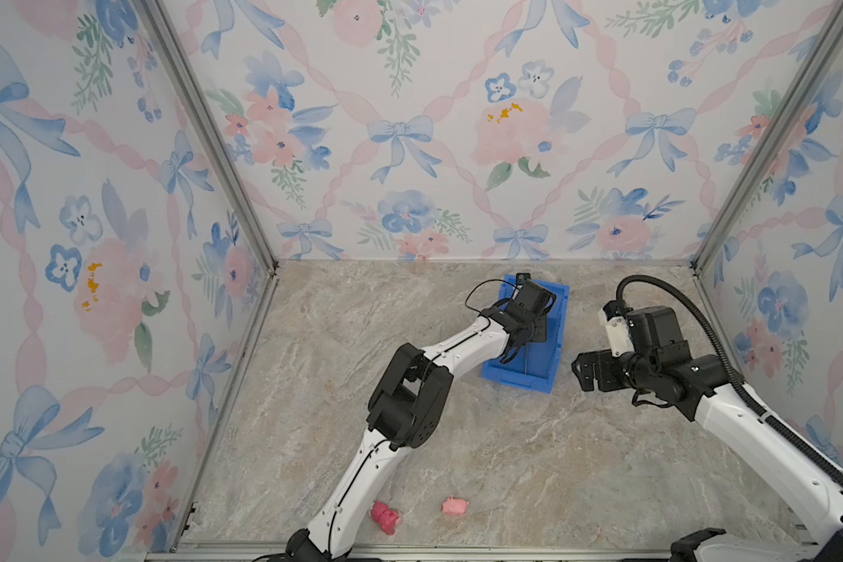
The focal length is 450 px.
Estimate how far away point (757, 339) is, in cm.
103.7
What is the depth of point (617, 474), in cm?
87.6
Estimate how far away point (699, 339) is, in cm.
107.4
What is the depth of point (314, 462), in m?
0.888
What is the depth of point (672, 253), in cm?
124.7
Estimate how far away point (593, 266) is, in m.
1.226
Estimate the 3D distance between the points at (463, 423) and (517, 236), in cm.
52.6
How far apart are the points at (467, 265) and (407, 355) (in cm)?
61.3
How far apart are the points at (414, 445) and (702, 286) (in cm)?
97.8
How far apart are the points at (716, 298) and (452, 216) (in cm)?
73.5
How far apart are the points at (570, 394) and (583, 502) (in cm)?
22.5
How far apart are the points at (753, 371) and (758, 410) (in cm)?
63.7
